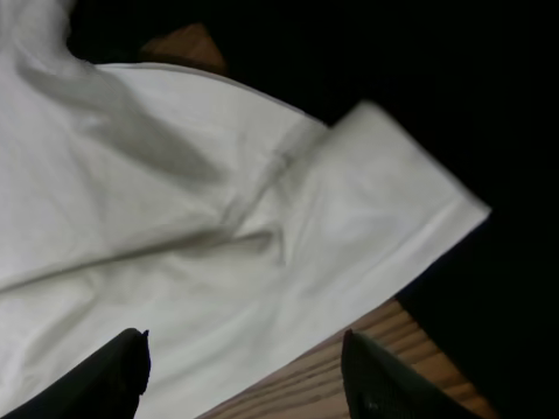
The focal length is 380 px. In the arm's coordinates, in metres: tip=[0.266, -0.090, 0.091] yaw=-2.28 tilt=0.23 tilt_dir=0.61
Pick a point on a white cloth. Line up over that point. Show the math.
White cloth: at (112, 197)
Spot straight below the gripper: (290, 209)
Offset right in the image ≈ -0.099 m
Offset up in the image ≈ -0.005 m (measured parallel to the ground, though from here the point appears above the landing spot)
Image right, in the arm's axes = (cos(yaw), sin(yaw)) = (cos(-2.28), sin(-2.28)) = (-0.651, -0.759)
Image up, in the arm's axes = (-sin(yaw), cos(yaw)) = (0.759, -0.651)
Move = offset right * image right + offset up * image up = -0.099 * (-0.651, -0.759) + (-0.005) * (0.759, -0.651) = (0.061, 0.078) m
New position = tip + move = (0.266, -0.090) + (0.061, 0.078) = (0.327, -0.012) m
Distance to move = sqrt(0.061^2 + 0.078^2) = 0.099 m
Already lined up (within 0.02 m)? 0.099 >= 0.02, so no
